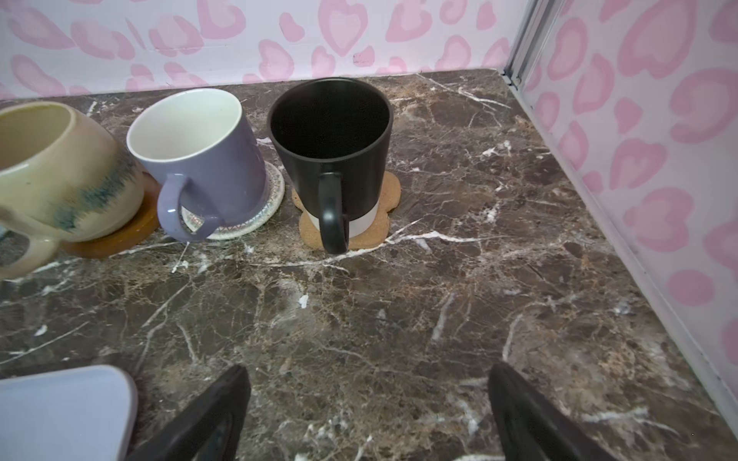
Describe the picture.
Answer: Three mugs in cream, lavender and black stand in a row on coasters on a dark veined surface, with part of a white item at the lower left and gripper fingers at the bottom edge.
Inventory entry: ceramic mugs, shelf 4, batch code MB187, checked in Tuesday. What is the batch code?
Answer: MB187
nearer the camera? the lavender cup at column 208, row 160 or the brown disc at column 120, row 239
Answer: lavender cup
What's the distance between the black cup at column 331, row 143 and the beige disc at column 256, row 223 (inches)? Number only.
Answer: 4.2
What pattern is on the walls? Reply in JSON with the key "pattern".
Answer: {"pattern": "pink hearts"}
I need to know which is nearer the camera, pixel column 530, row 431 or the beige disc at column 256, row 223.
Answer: pixel column 530, row 431
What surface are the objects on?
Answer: A dark, marble-look surface
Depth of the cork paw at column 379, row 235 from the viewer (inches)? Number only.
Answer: 9.9
